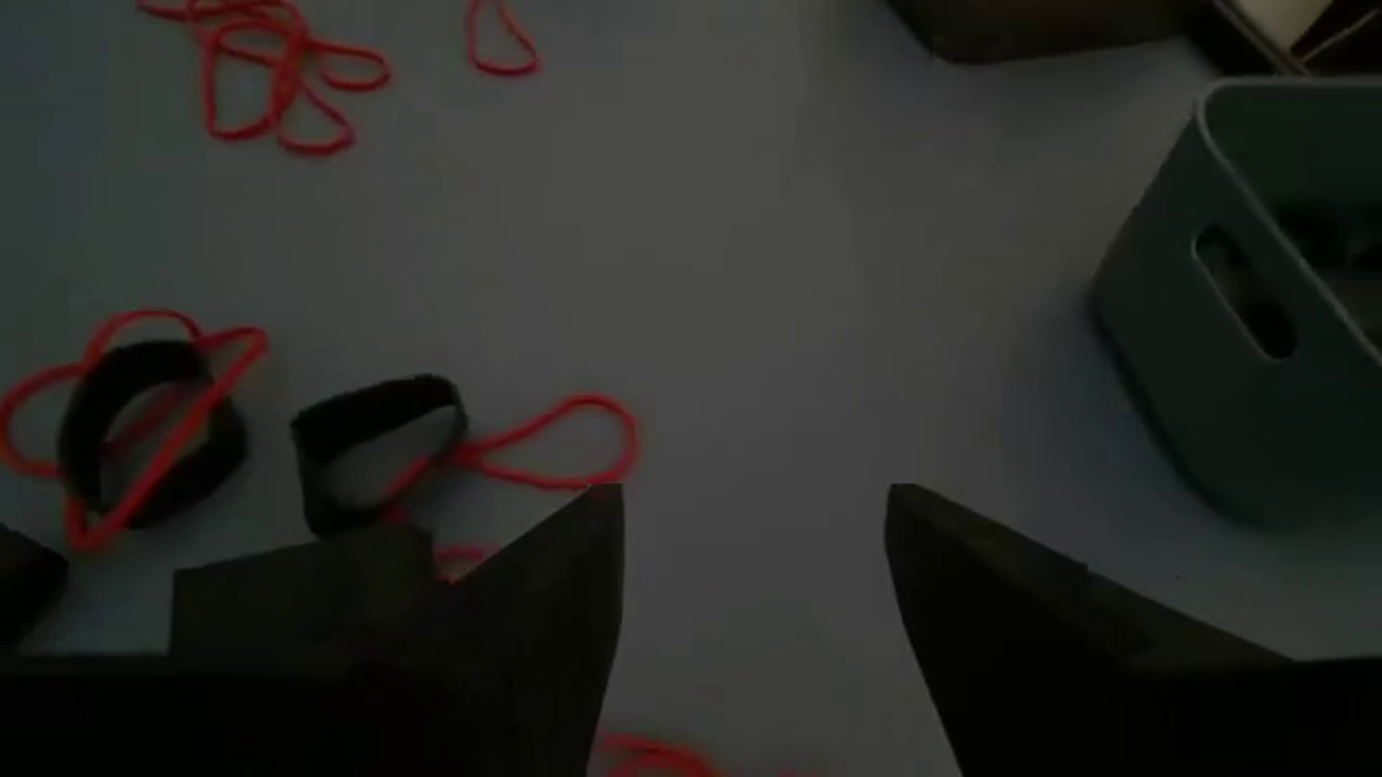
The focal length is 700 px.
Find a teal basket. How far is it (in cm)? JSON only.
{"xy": [1240, 273], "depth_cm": 21.1}
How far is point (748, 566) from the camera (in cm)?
20.4
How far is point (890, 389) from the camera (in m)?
0.24
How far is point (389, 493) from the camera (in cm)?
19.7
